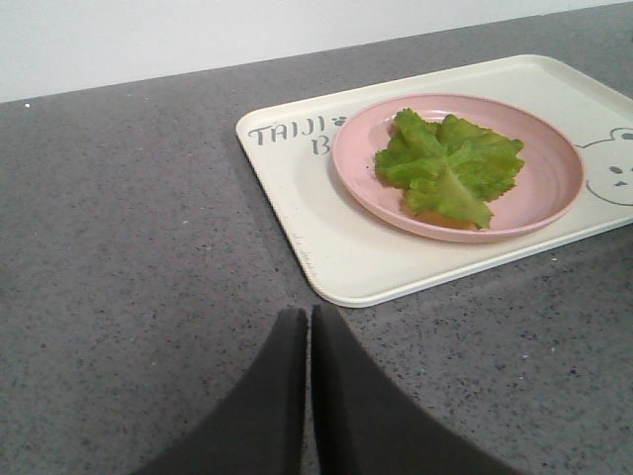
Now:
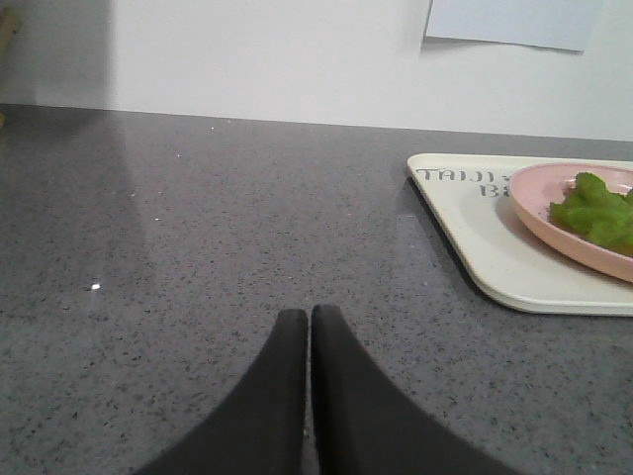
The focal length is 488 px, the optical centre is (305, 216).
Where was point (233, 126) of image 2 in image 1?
[34, 112]
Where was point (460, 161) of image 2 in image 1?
[291, 111]
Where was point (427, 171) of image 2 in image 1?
[259, 132]
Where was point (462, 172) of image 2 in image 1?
[294, 124]
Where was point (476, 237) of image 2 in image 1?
[312, 217]
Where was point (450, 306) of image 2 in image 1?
hidden
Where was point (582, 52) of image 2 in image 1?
out of view
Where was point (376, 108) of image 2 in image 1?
[195, 48]
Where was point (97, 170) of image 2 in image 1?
out of view
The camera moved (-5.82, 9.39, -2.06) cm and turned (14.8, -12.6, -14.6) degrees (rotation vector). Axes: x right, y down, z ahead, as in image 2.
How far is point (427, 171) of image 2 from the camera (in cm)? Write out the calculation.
In image 1: (259, 132)
Lens distortion: small
With the camera's turn undone = (259, 132) rotated by (-14.8, 12.6, 14.6) degrees = (373, 263)
Parallax in y = 263 - 171 = 92 px
Pixels from centre = 263 - 216 = 47 px
Depth = (focal length × move down - pixels from centre × move ahead) / parallax = (488 × 9.39 - 47 × (-2.06)) / 92 = (4582.32 - (-96.82)) / 92 = 4679.14 / 92 = 50.9 cm
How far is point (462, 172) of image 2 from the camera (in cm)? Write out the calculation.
In image 1: (294, 124)
Lens distortion: small
With the camera's turn undone = (294, 124) rotated by (-14.8, 12.6, 14.6) degrees = (409, 264)
Parallax in y = 264 - 172 = 92 px
Pixels from centre = 264 - 216 = 48 px
Depth = (focal length × move down - pixels from centre × move ahead) / parallax = (488 × 9.39 - 48 × (-2.06)) / 92 = (4582.32 - (-98.88)) / 92 = 4681.2 / 92 = 50.9 cm
